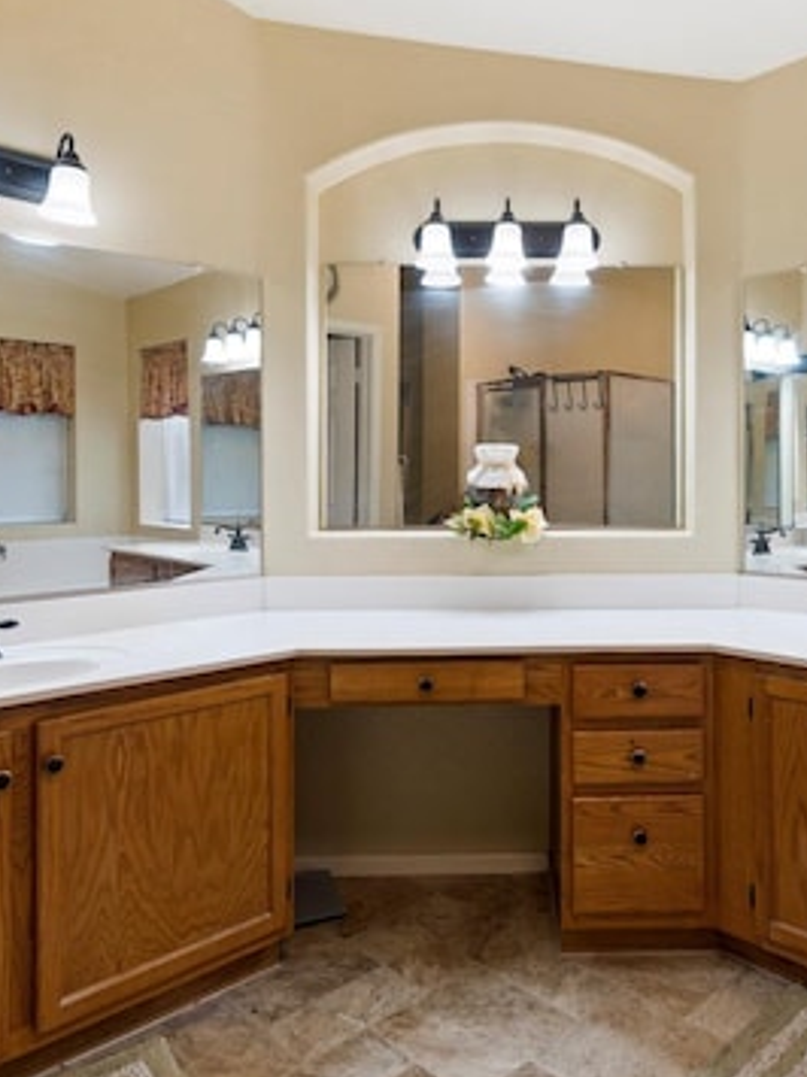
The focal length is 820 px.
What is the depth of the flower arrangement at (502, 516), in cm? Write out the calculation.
Edge pixels: (445, 520), (547, 522)
Real span ≈ 31.7 cm
Span in pixels = √((547 − 445)² + (522 − 520)²) = 102 px
Distance = focal length × real span ÷ span in pixels = 820 × 31.7 ÷ 102 = 254.8 cm
